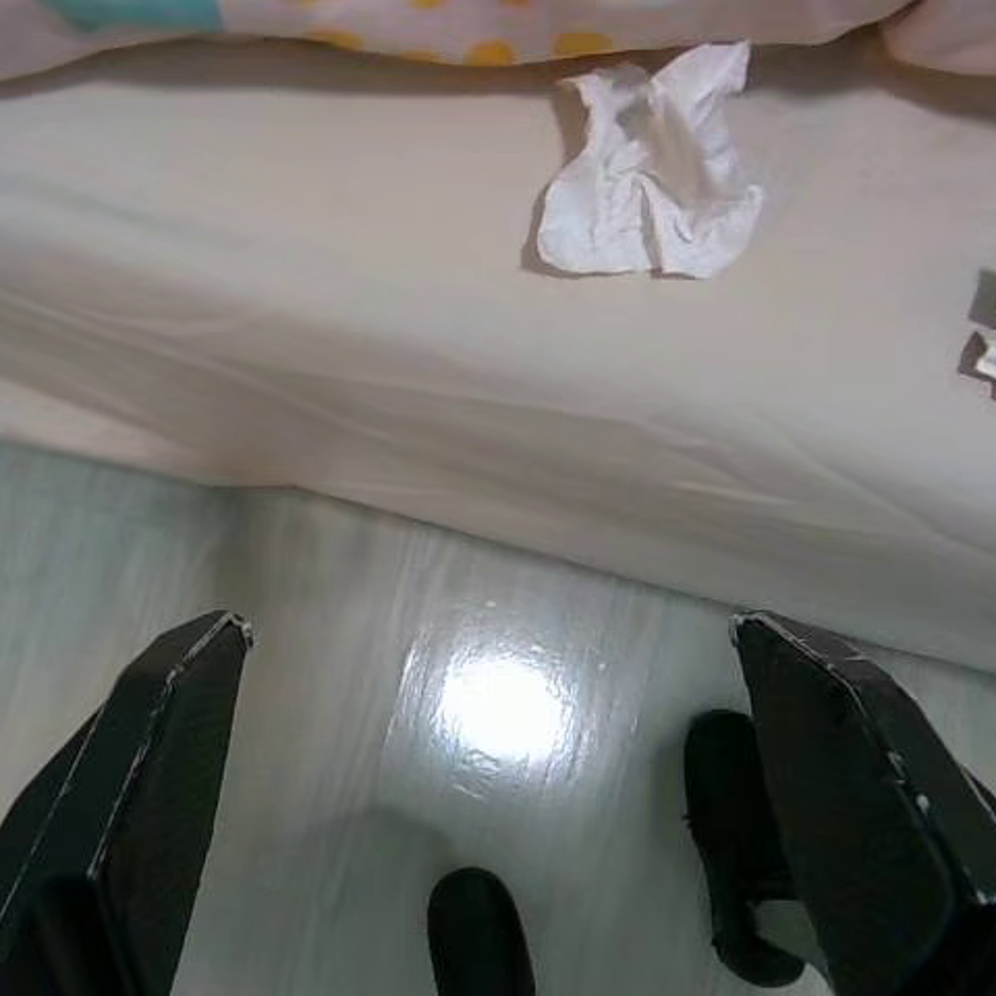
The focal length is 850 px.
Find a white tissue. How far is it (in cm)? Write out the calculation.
Position in the image: (658, 196)
Endpoints: (650, 75), (650, 268)
Apparent size = 268 - 75 = 193 px
Actual size ~ 5.9 cm
Distance = focal length * actual size / apparent size = 850 * 5.9 / 193 = 26.0 cm
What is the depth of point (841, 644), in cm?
9.4
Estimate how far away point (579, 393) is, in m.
0.287
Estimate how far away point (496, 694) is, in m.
0.649
